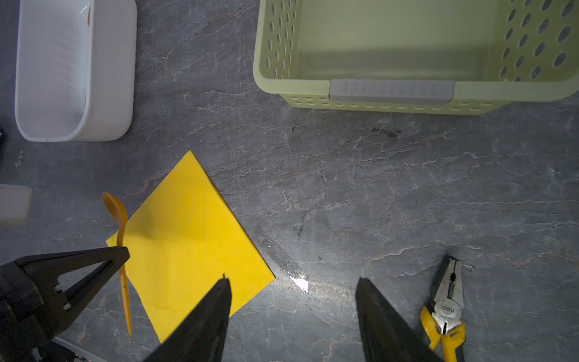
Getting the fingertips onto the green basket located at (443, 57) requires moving 15.0 cm to the right, 9.4 cm up and 16.3 cm forward.
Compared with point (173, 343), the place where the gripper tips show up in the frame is higher.
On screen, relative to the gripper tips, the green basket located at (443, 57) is higher.
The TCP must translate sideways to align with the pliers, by 13.7 cm to the right.
